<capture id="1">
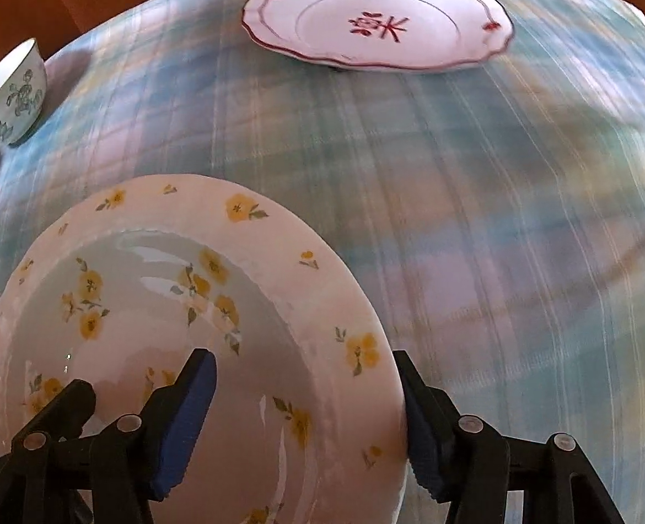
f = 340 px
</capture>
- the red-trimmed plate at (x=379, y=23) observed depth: 195 mm
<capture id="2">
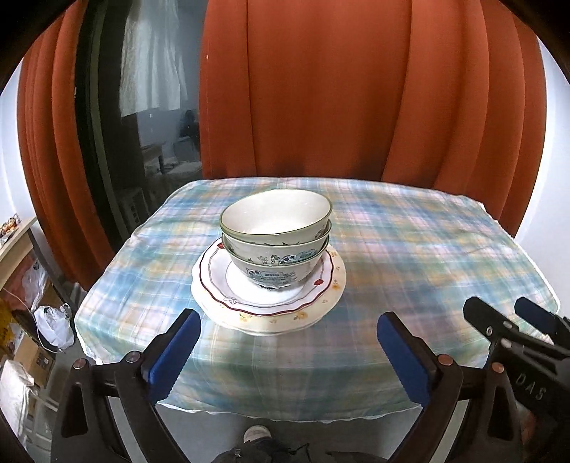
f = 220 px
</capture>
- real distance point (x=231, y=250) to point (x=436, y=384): 211 mm
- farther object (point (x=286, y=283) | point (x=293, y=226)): point (x=293, y=226)
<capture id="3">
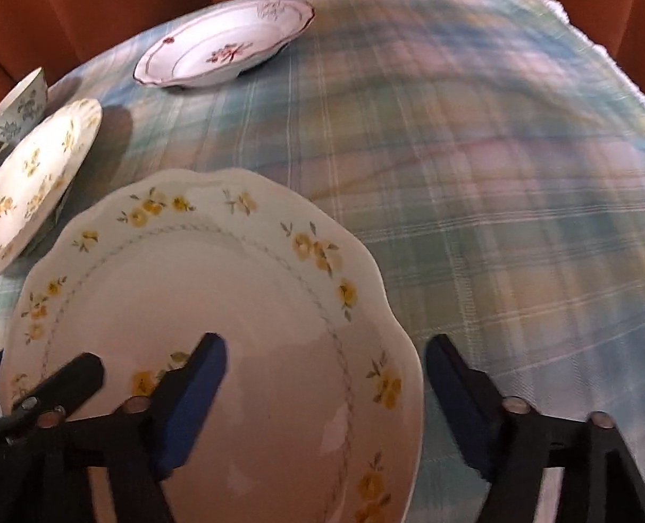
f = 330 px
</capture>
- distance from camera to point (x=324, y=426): 114 mm
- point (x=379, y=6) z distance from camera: 287 mm
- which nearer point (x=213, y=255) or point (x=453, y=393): point (x=453, y=393)
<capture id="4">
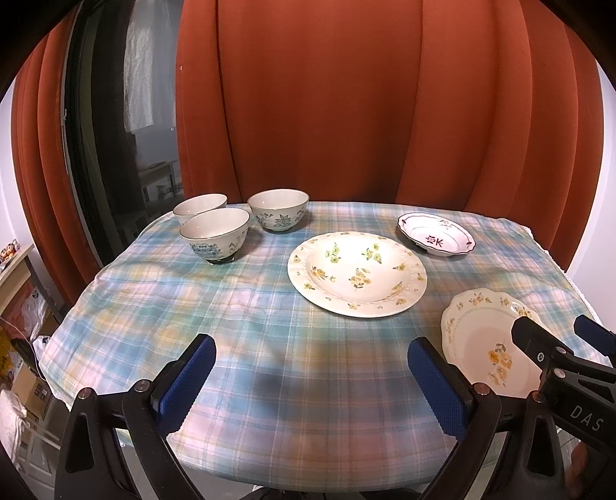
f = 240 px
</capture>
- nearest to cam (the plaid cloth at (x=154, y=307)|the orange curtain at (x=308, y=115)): the plaid cloth
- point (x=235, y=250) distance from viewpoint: 384 mm
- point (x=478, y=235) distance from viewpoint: 500 mm
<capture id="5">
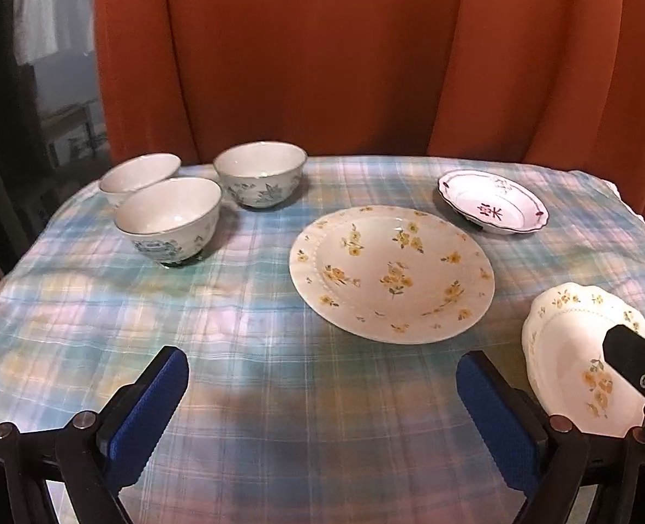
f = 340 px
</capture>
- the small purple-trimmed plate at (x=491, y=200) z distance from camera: 484 mm
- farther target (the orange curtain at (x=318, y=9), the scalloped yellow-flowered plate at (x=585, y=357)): the orange curtain
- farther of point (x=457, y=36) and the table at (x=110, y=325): point (x=457, y=36)
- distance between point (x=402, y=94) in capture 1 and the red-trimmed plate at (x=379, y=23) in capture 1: 75 mm
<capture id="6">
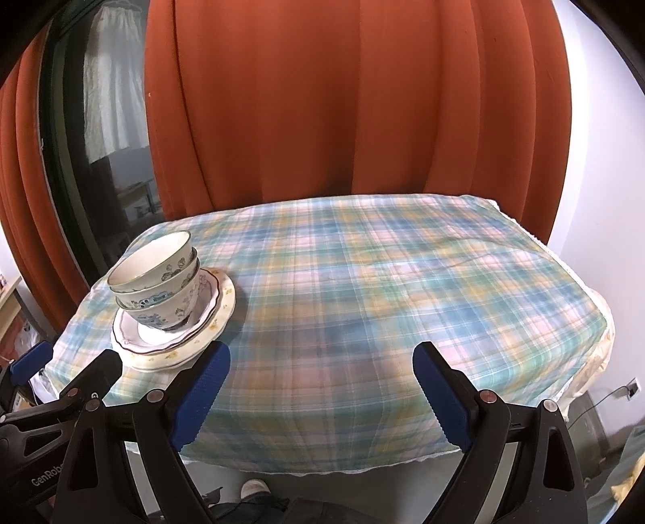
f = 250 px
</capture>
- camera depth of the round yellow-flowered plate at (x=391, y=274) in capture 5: 351 mm
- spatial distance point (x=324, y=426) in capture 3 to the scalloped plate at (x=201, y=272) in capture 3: 87 mm
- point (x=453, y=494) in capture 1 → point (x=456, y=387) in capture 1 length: 62 mm
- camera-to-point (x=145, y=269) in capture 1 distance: 126 mm
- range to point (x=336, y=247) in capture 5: 364 mm
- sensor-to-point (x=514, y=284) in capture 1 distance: 132 mm
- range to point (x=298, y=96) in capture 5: 512 mm
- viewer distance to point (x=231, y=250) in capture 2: 226 mm
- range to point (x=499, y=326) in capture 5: 301 mm
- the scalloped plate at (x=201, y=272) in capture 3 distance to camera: 145 mm
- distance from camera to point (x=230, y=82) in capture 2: 481 mm
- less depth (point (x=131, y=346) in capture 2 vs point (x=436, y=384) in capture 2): point (x=436, y=384) in capture 2
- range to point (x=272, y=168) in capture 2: 682 mm
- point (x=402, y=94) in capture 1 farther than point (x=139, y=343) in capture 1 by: 46 mm
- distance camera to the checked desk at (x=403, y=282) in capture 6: 391 mm
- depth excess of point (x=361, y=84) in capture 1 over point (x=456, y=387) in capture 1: 60 mm
